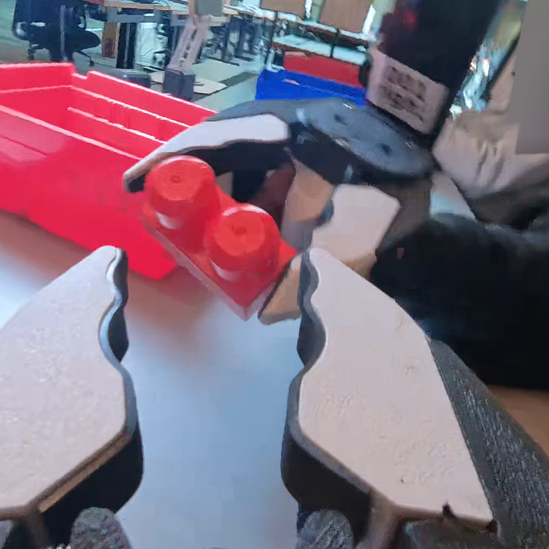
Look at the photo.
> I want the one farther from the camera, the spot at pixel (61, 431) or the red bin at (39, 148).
the red bin at (39, 148)
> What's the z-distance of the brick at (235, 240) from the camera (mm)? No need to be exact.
around 154 millimeters
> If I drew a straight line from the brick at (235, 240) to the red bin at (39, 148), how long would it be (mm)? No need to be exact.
around 273 millimeters
